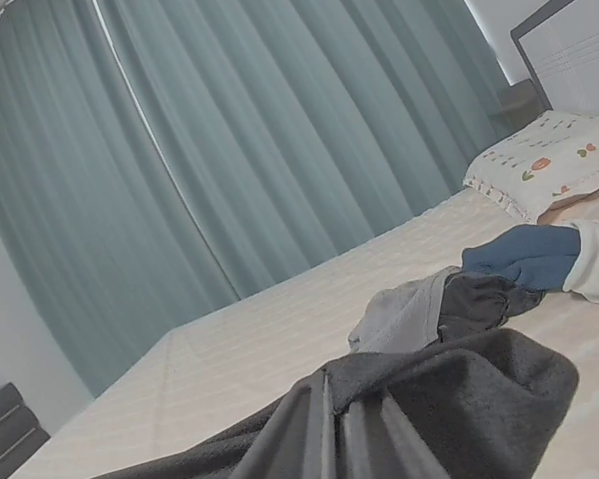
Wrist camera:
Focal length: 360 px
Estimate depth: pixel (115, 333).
2.18 m
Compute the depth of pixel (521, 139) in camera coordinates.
1.03 m
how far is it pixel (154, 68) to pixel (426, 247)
1.62 m
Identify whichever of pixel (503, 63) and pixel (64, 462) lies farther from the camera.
pixel (503, 63)
